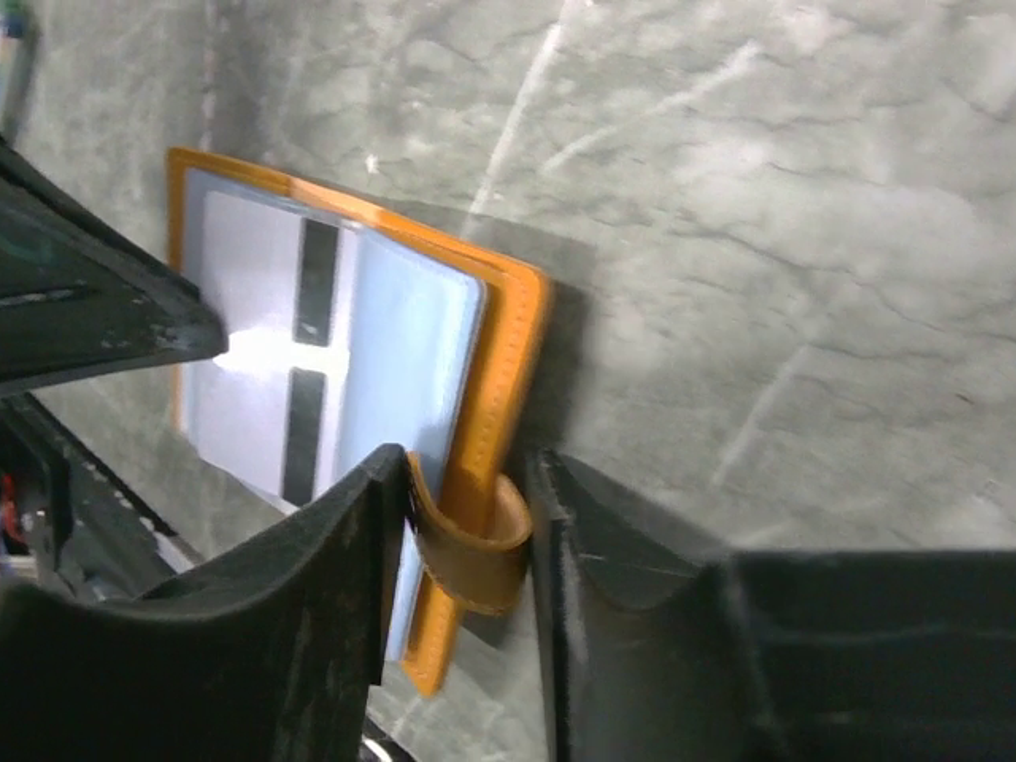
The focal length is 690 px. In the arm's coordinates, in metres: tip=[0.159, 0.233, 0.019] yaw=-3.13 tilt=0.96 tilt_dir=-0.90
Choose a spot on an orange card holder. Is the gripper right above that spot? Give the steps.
Orange card holder: at (464, 570)
Spot straight below the gripper: (474, 461)
Gap right in the picture ≈ 0.009 m
Gap up in the picture ≈ -0.018 m
Picture right, in the arm's axes = (cos(yaw), sin(yaw)) = (cos(-3.13), sin(-3.13)) = (-1.000, -0.012)
Picture up, in the arm's axes = (-sin(yaw), cos(yaw)) = (0.012, -1.000)
Move = gap right · picture right + gap up · picture up = 0.009 · (-1.000, -0.012) + (-0.018) · (0.012, -1.000) = (-0.009, 0.018) m
Goal = tip + move = (0.159, 0.233) + (-0.009, 0.018) = (0.150, 0.251) m
Distance to move = √((-0.009)² + 0.018²) = 0.02012 m
Lined up (within 0.02 m)? 0.02012 ≥ 0.02, so no
